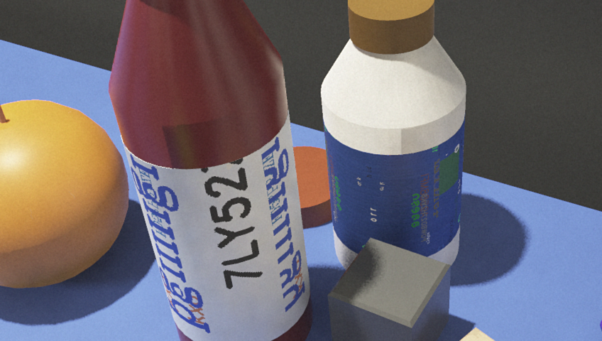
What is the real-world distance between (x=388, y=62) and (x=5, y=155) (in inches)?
5.88

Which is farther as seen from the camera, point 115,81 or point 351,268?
point 351,268

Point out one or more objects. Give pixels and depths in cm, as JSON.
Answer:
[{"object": "block", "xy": [390, 296], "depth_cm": 27.9}]

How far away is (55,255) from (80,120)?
57mm

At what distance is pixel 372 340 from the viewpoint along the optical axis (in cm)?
28.6

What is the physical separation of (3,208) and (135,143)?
0.287 feet

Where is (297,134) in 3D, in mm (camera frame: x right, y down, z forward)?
(-2, -19, 417)

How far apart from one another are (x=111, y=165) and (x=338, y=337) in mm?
116

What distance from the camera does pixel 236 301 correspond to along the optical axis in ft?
0.90

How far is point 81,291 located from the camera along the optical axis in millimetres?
342

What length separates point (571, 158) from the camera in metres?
0.52

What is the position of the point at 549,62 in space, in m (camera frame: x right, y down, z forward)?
(0.153, -0.066, 0.486)

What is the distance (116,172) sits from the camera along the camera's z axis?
12.93 inches

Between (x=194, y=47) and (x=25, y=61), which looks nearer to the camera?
(x=194, y=47)

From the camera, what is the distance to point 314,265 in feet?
1.12

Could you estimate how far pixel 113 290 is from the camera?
341 mm

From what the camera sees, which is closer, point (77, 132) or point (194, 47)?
point (194, 47)

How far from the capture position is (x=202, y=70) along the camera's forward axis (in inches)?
8.82
